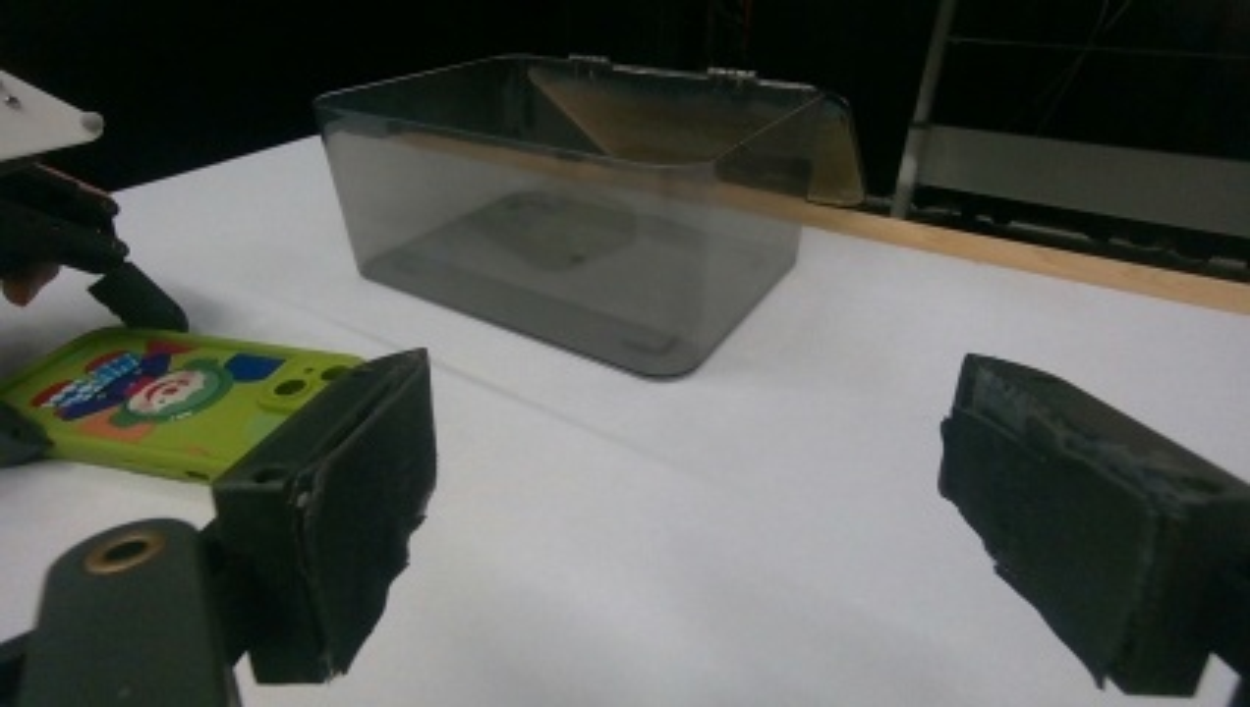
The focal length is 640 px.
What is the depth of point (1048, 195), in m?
1.51
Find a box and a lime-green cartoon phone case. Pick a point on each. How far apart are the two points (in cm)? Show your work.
Box: at (549, 181), depth ≈ 26.2 cm
Lime-green cartoon phone case: at (157, 405), depth ≈ 25.9 cm
Gap in the image plane ≈ 18.4 cm
Depth gap = 26.2 - 25.9 = 0.3 cm
Distance = √(gap in the image plane² + depth gap²) = √(18.4² + 0.3²) = 18.4 cm
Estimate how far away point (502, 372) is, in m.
0.29
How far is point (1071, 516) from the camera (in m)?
0.07
